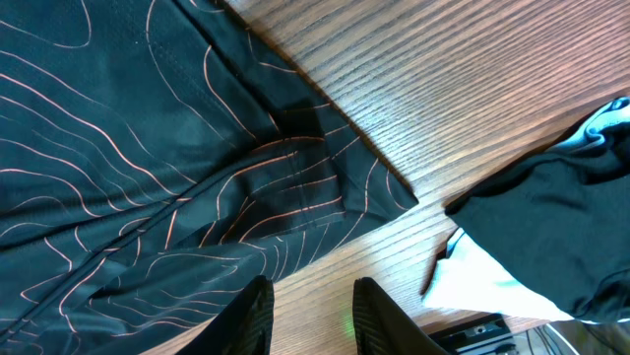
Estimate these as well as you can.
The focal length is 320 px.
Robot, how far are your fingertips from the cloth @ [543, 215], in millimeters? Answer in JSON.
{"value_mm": 182}

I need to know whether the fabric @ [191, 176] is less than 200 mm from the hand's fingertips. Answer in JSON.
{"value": true}

